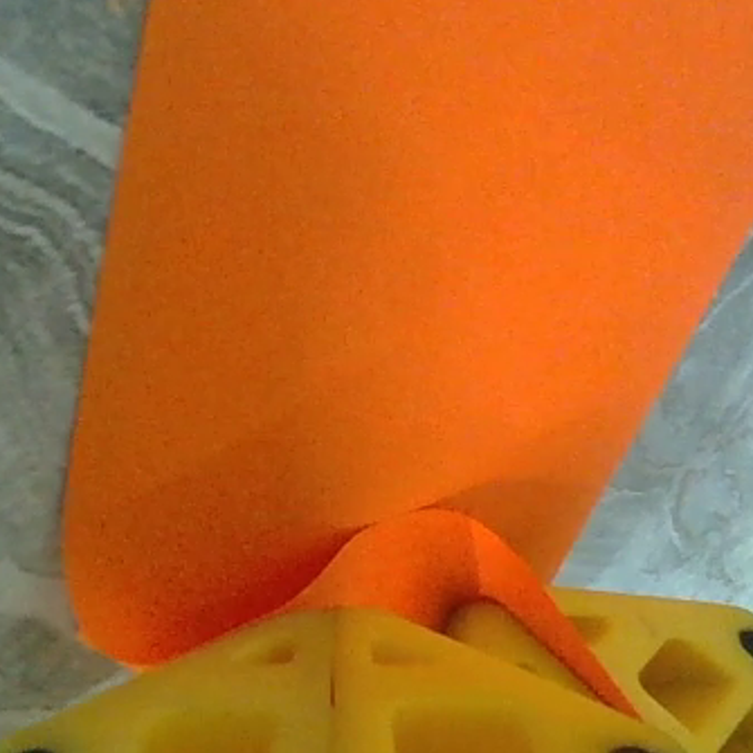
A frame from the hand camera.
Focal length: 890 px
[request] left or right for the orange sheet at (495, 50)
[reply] right
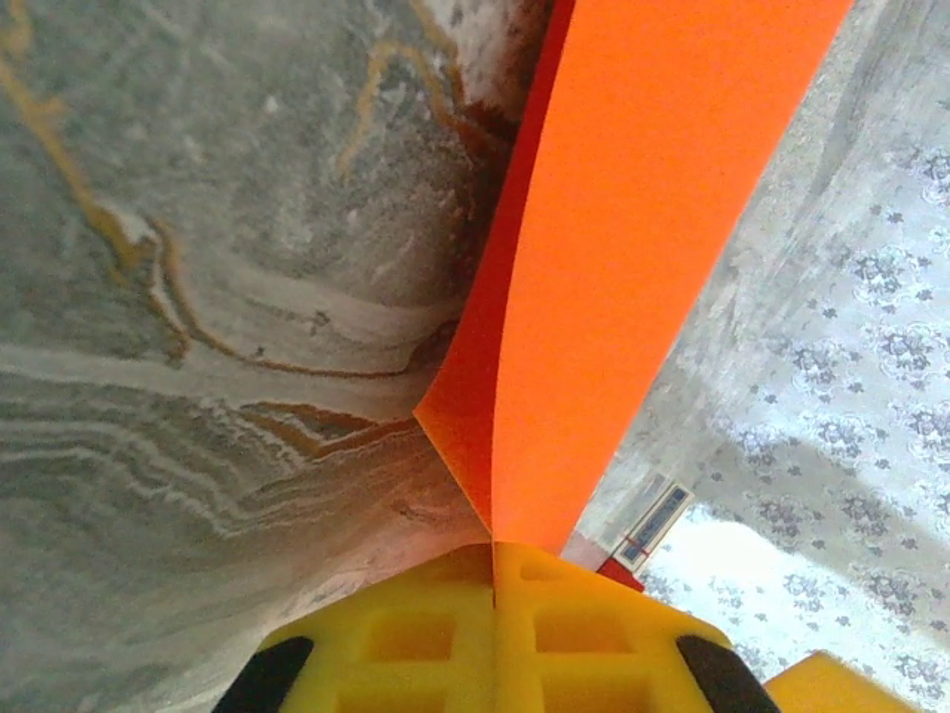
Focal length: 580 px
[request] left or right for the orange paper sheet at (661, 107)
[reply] right
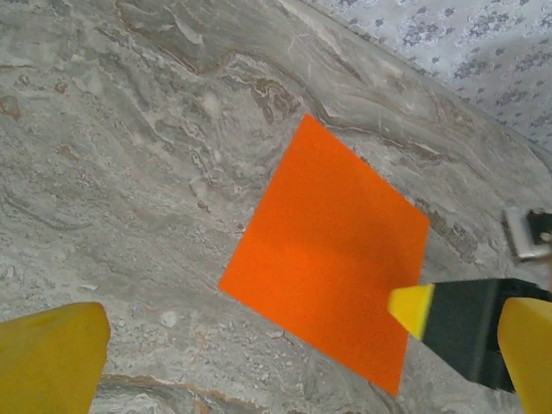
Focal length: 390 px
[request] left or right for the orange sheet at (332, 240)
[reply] right
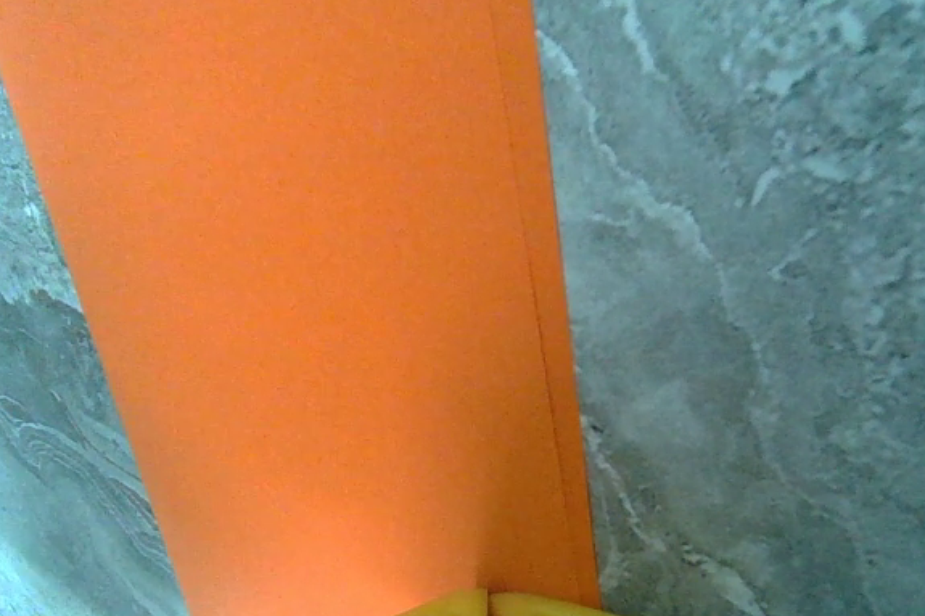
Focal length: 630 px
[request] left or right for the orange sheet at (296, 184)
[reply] left
